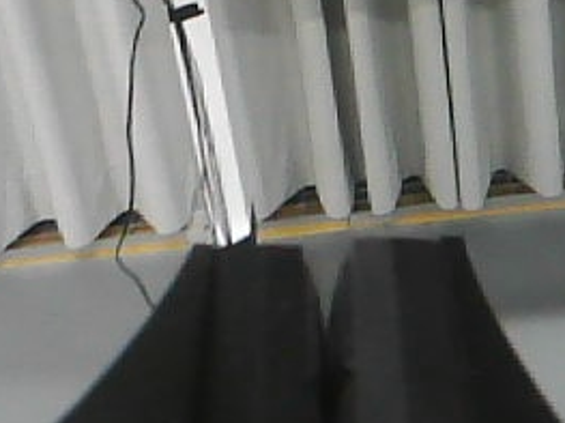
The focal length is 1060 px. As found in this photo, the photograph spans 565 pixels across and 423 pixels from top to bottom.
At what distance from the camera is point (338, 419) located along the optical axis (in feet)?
0.305

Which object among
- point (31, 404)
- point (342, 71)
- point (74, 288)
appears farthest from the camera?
point (74, 288)

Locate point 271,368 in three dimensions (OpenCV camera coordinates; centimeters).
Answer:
(-0.1, 1.4, 9.9)

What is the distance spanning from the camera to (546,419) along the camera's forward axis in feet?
0.306

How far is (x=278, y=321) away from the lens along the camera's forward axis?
106 mm

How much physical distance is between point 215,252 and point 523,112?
1641 mm

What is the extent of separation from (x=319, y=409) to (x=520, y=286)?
1.581 meters

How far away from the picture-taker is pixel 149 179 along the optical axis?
71.09 inches

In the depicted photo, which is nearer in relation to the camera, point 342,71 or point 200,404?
point 200,404

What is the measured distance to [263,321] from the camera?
4.20 inches

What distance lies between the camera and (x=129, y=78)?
1.686 m

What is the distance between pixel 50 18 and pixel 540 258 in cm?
86.2

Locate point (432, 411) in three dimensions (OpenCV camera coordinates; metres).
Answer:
(0.013, 0.016, 0.092)

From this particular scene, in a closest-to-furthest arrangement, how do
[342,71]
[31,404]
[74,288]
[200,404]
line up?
1. [200,404]
2. [31,404]
3. [342,71]
4. [74,288]

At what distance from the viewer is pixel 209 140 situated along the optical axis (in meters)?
1.212

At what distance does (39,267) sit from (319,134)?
53.7cm

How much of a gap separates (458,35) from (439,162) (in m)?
0.230

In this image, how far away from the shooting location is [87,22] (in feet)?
5.550

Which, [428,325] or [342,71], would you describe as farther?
[342,71]

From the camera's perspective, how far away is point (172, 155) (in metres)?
1.794

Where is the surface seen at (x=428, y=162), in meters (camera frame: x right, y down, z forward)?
(0.242, -0.080, 1.749)
